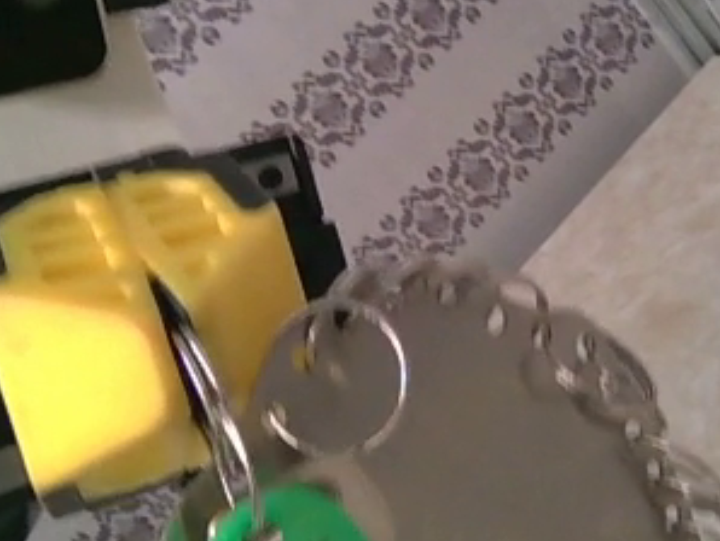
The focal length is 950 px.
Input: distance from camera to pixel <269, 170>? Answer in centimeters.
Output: approx. 22.8 centimetres
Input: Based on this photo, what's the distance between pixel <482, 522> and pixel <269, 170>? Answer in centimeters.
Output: approx. 11.6 centimetres
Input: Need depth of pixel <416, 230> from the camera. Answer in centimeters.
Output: approx. 83.0 centimetres
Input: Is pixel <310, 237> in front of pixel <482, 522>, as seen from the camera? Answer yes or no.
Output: no
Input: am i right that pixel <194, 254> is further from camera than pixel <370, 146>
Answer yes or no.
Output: no
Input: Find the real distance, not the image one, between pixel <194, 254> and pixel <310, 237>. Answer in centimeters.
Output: approx. 7.8 centimetres
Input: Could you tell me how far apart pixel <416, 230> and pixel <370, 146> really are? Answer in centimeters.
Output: approx. 8.4 centimetres
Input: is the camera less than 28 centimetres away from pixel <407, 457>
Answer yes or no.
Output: yes
